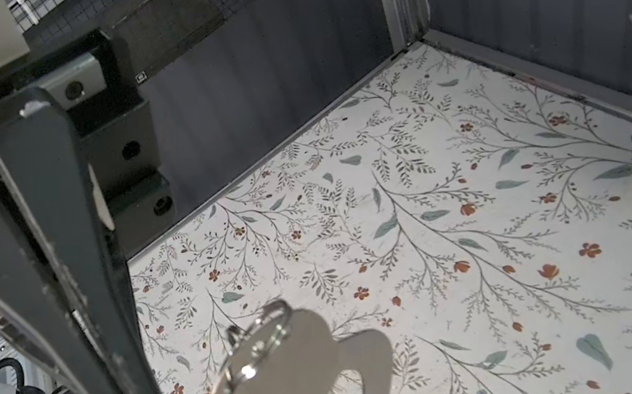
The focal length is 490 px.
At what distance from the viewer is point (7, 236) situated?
93mm

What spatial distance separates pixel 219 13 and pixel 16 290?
0.52 metres

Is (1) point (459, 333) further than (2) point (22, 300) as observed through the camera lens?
Yes

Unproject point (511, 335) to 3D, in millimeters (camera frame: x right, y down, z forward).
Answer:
(174, 125, 529)

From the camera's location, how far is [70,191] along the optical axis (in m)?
0.10

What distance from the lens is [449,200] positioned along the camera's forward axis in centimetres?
65.2

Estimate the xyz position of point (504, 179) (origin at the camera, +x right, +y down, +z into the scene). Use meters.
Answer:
(0.201, -0.016, 0.648)

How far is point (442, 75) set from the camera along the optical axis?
803 mm

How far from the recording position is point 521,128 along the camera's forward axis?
27.26 inches

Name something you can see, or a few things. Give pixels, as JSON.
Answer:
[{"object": "keyring", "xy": [258, 352]}]

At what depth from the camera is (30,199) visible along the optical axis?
0.318ft

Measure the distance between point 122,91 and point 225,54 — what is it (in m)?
0.64

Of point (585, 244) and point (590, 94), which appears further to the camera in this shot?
point (590, 94)

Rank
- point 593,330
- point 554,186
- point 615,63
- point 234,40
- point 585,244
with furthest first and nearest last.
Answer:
point 234,40 → point 615,63 → point 554,186 → point 585,244 → point 593,330

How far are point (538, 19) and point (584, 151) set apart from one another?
0.18m

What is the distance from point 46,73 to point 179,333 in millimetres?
560

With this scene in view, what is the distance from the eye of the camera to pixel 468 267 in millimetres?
588

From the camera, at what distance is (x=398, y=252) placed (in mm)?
624
